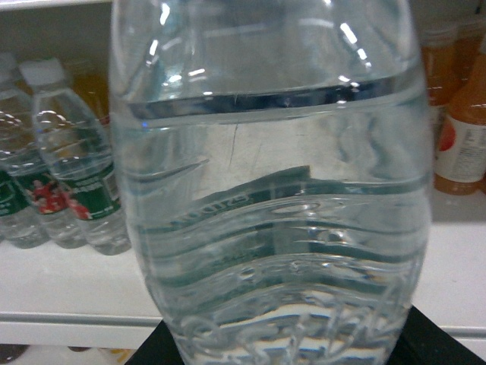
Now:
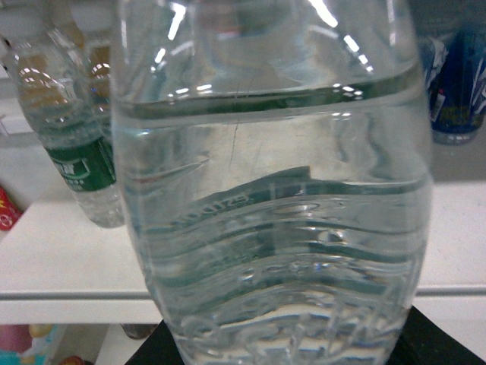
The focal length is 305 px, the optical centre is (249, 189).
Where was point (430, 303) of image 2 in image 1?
[135, 334]
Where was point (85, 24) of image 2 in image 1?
out of view
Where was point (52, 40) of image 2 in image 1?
out of view
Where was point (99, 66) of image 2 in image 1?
out of view
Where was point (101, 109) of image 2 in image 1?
out of view
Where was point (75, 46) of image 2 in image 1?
out of view
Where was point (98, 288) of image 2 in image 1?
out of view
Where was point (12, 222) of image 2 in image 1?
out of view
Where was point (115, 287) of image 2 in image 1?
out of view
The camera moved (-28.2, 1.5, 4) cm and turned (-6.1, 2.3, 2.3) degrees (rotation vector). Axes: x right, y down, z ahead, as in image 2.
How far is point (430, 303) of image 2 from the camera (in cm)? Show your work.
Match in image 1: (135, 334)
Lens distortion: small
Corrected for the turn = (135, 334) rotated by (6.1, -2.3, -2.3) degrees = (131, 302)
Parallax in x = 131 - 430 = -299 px
Pixels from centre = 131 - 249 = -118 px
Depth = (focal length * move right - pixels from centre * move ahead) / parallax = (305 * (-28.2) - (-118) * 4) / (-299) = (-8601 - (-472)) / (-299) = -8129 / (-299) = 27.2 cm
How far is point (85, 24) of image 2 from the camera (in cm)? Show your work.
Match in image 1: out of view, so can't triangulate
Estimated depth ≈ 22.7 cm
